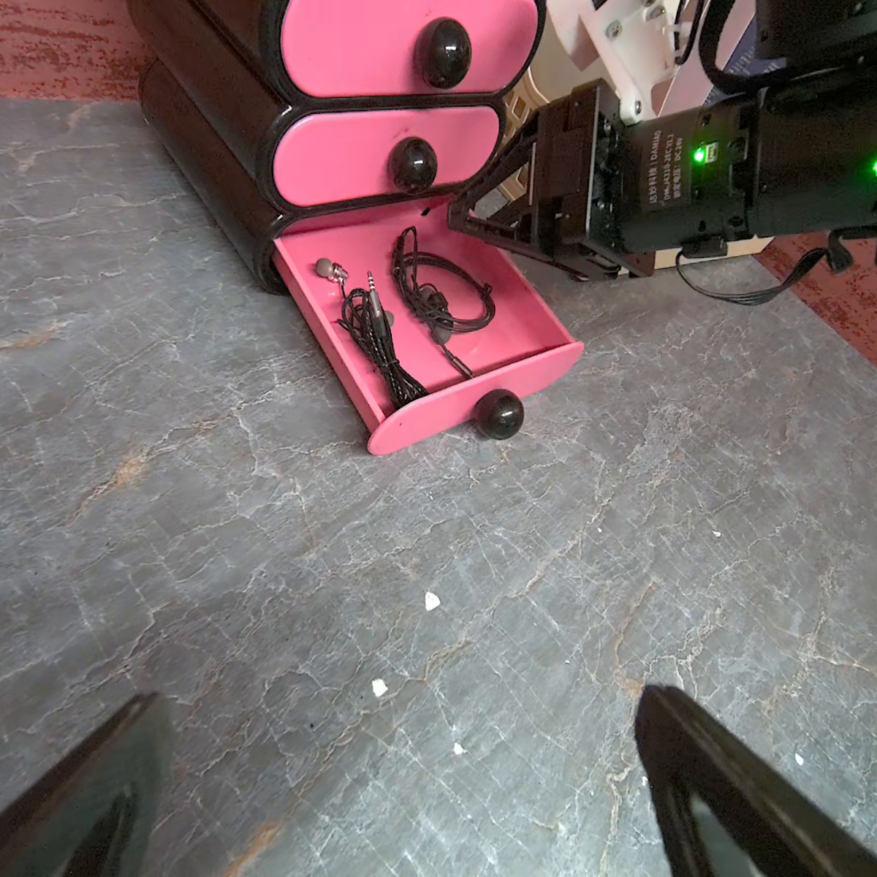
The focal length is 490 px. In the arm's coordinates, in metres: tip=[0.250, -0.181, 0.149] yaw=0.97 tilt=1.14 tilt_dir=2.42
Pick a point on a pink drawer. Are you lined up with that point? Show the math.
Pink drawer: pixel (335, 147)
Where the gripper would land if lowered straight down: (313, 781)
Error right in the picture ≈ -0.032 m (measured in the arm's xy plane; from this camera angle, the point appears right of the landing spot)
Error up in the picture ≈ 0.277 m
Picture right, in the arm's axes = (cos(yaw), sin(yaw)) = (cos(0.97), sin(0.97)) = (0.565, 0.825)
Picture up, in the arm's axes = (-sin(yaw), cos(yaw)) = (-0.825, 0.565)
Move = error right × picture right + error up × picture up = -0.032 × (0.565, 0.825) + 0.277 × (-0.825, 0.565) = (-0.247, 0.130) m
New position = tip + move = (0.250, -0.181) + (-0.247, 0.130) = (0.003, -0.051) m
Distance to move = √((-0.247)² + 0.130²) = 0.279 m
Lined up (within 0.02 m)? 0.279 ≥ 0.02, so no
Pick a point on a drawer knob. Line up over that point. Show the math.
Drawer knob: pixel (443, 44)
Where the gripper would land if lowered straight down: (313, 781)
Error right in the picture ≈ 0.013 m
Error up in the picture ≈ 0.290 m
Picture right, in the arm's axes = (cos(yaw), sin(yaw)) = (cos(0.97), sin(0.97)) = (0.565, 0.825)
Picture up, in the arm's axes = (-sin(yaw), cos(yaw)) = (-0.825, 0.565)
Move = error right × picture right + error up × picture up = 0.013 × (0.565, 0.825) + 0.290 × (-0.825, 0.565) = (-0.232, 0.175) m
New position = tip + move = (0.250, -0.181) + (-0.232, 0.175) = (0.018, -0.006) m
Distance to move = √((-0.232)² + 0.175²) = 0.291 m
Lined up before the move (within 0.02 m)? 0.291 ≥ 0.02, so no
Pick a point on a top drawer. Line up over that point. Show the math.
Top drawer: pixel (331, 50)
Where the gripper would land if lowered straight down: (313, 781)
Error right in the picture ≈ -0.042 m (measured in the arm's xy plane; from this camera angle, the point appears right of the landing spot)
Error up in the picture ≈ 0.270 m
Picture right, in the arm's axes = (cos(yaw), sin(yaw)) = (cos(0.97), sin(0.97)) = (0.565, 0.825)
Picture up, in the arm's axes = (-sin(yaw), cos(yaw)) = (-0.825, 0.565)
Move = error right × picture right + error up × picture up = -0.042 × (0.565, 0.825) + 0.270 × (-0.825, 0.565) = (-0.246, 0.118) m
New position = tip + move = (0.250, -0.181) + (-0.246, 0.118) = (0.004, -0.063) m
Distance to move = √((-0.246)² + 0.118²) = 0.273 m
Lined up before the move (within 0.02 m)? 0.273 ≥ 0.02, so no
